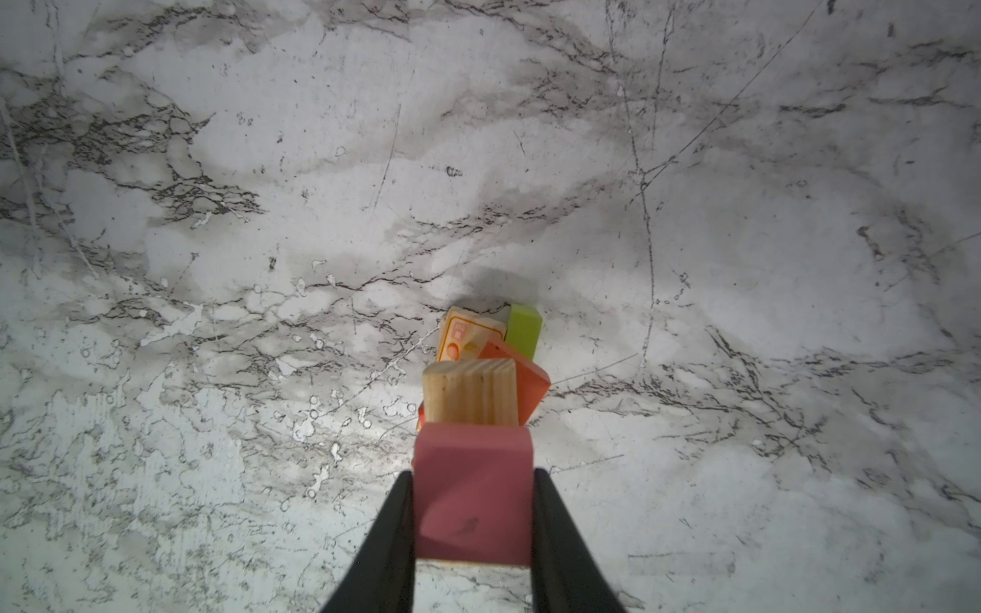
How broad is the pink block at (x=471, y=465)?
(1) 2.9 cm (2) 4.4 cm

1

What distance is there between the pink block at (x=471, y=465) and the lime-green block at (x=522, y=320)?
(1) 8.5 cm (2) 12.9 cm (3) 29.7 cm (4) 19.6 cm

1

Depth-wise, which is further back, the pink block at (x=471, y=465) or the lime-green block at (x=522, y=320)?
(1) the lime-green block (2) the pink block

1

